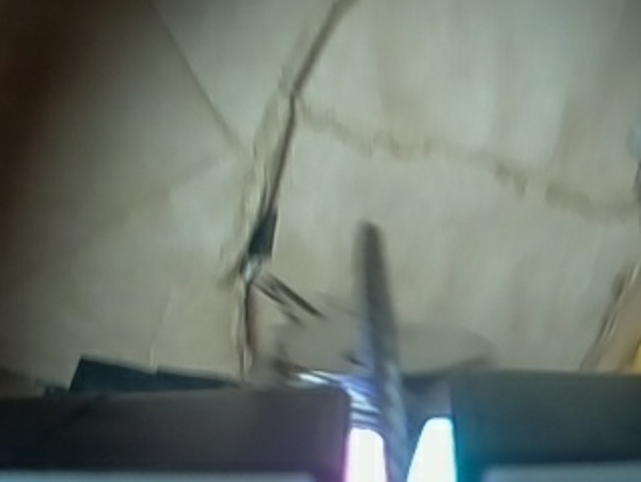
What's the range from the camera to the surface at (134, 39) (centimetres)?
19.5
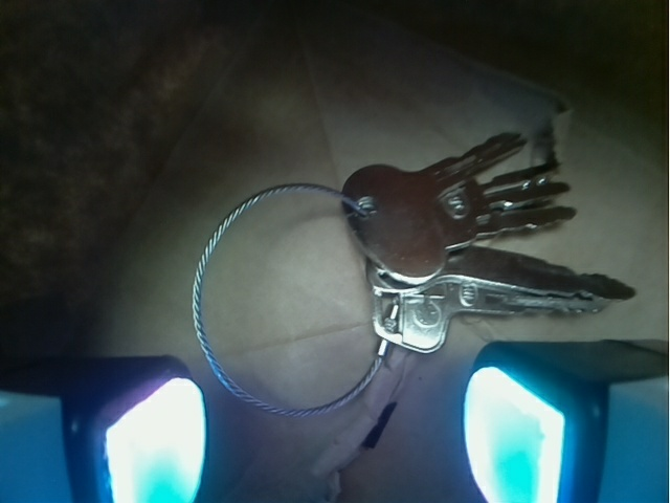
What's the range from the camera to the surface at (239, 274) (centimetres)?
9.6
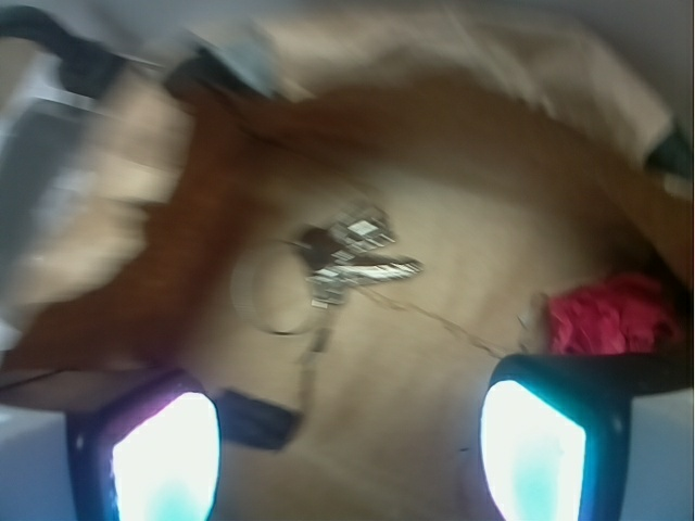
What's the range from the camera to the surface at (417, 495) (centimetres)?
18.3
